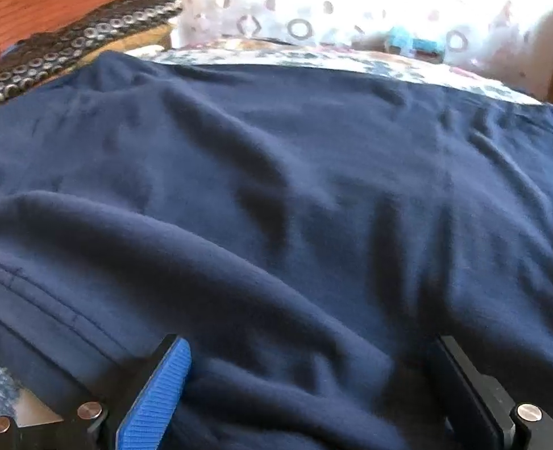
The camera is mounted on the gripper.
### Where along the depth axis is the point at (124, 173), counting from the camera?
206mm

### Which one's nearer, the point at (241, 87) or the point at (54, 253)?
The point at (54, 253)

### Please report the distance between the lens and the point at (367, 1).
1672mm

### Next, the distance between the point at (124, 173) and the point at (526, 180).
238mm

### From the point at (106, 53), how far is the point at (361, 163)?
330mm

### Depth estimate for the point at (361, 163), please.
181mm

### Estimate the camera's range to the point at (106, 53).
334mm

